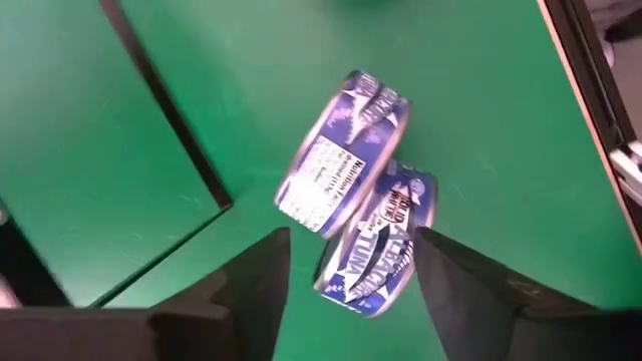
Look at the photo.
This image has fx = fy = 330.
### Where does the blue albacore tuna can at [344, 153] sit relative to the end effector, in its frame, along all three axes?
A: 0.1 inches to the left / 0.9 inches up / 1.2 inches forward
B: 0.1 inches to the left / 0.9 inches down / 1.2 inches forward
A

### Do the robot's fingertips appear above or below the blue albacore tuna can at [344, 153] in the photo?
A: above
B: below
B

